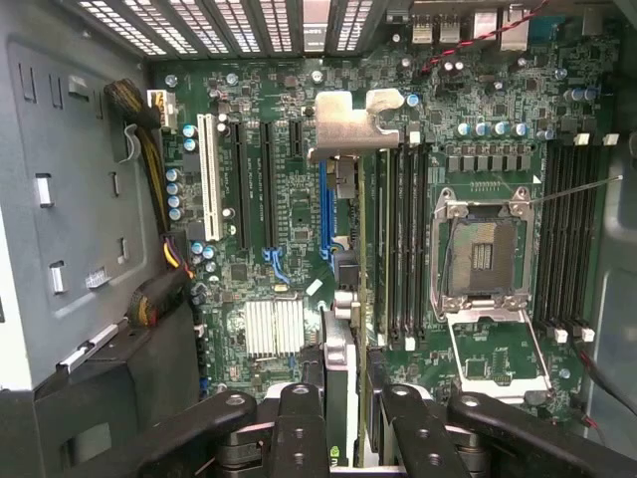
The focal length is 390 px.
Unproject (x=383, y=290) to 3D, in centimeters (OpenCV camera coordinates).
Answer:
(4.9, 3.4, 29.2)

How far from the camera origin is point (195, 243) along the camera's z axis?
28.2cm

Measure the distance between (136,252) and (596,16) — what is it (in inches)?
12.82

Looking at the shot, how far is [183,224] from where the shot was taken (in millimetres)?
285

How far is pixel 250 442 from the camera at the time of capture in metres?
0.097

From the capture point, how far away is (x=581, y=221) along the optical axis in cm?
29.0

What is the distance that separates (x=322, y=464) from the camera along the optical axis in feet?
0.241

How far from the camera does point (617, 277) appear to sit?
0.281m

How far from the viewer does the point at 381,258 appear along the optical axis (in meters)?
0.288

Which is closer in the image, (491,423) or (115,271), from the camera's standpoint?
(491,423)

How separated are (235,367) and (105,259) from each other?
0.139 meters

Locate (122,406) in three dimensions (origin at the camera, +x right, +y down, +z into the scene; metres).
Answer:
(-0.091, 0.076, 0.182)

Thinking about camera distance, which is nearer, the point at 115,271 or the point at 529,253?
the point at 115,271

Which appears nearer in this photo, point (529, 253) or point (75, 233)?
point (75, 233)

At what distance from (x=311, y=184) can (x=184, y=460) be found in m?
0.216

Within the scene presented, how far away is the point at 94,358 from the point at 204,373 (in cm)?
12.9

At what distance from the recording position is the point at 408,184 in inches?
11.08

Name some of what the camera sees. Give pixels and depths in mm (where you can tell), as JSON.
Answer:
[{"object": "bare processor socket", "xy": [483, 254], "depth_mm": 293}, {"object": "green motherboard", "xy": [289, 209], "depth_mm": 285}, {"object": "gpu", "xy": [343, 300]}]
